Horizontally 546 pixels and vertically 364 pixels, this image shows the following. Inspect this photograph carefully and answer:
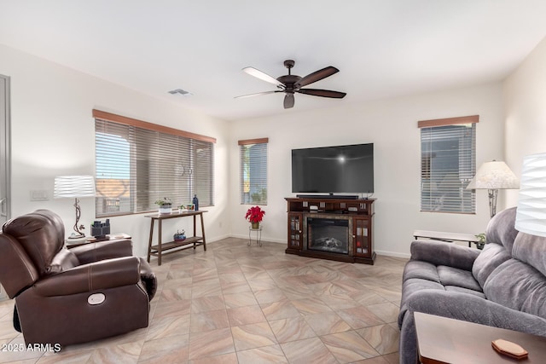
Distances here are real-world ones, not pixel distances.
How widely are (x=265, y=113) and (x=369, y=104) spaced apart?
1.92m

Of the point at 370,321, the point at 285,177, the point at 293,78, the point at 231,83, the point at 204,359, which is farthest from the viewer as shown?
the point at 285,177

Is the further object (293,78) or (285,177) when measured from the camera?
(285,177)

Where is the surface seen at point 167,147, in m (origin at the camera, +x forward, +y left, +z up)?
(4.48, 1.78, 0.58)

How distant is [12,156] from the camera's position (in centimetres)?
272

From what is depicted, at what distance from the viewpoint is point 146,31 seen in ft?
7.84

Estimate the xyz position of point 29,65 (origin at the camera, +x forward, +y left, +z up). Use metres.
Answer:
(2.83, 2.61, 1.25)

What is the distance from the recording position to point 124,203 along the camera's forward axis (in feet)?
12.5

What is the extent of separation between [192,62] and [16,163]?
83.4 inches

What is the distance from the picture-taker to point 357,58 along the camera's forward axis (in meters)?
2.92

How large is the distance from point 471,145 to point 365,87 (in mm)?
1734

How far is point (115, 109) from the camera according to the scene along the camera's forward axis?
3.66m

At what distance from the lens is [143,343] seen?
1977 mm

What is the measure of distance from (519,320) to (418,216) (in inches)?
122

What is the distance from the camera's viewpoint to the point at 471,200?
12.5ft

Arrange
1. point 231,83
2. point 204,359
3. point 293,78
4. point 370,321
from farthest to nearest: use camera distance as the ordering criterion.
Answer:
point 231,83 → point 293,78 → point 370,321 → point 204,359

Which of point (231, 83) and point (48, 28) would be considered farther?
point (231, 83)

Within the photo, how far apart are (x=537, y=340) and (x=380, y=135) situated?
3.67 m

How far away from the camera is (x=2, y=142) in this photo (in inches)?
106

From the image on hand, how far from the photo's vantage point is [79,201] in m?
3.23

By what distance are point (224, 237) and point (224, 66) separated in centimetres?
363

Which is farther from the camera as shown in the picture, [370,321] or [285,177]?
[285,177]

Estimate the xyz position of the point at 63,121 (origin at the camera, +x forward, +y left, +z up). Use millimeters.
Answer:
(3111, 2465, 713)
